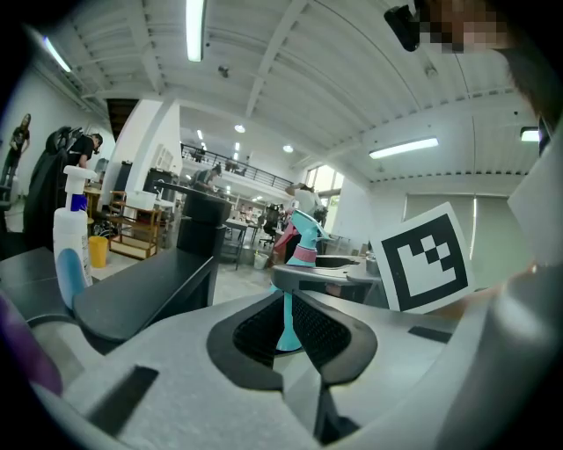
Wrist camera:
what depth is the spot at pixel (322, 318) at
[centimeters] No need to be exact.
7 centimetres

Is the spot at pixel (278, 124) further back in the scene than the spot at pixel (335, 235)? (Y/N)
N

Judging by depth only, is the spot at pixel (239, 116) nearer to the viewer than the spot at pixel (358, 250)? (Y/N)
Y

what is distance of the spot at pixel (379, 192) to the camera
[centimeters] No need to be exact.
335 centimetres

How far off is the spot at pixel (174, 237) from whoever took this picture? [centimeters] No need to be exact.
193 centimetres

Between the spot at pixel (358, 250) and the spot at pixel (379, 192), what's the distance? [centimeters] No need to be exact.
183 centimetres

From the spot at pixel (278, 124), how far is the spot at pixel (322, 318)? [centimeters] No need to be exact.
301 centimetres

